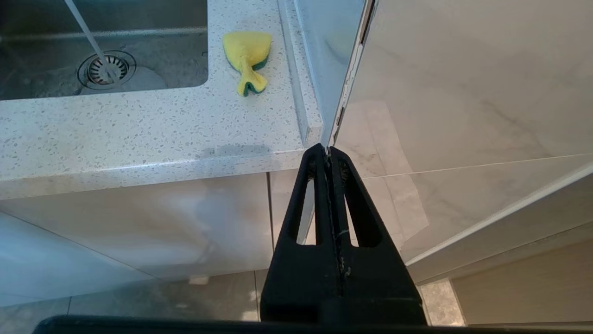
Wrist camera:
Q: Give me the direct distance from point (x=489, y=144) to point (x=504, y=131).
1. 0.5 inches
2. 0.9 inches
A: 2. 0.9 inches
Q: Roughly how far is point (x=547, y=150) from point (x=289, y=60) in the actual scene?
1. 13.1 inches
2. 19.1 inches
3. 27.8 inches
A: 1. 13.1 inches
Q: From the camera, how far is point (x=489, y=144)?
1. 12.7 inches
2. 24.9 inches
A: 1. 12.7 inches
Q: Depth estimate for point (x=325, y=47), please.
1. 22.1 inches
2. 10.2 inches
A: 2. 10.2 inches
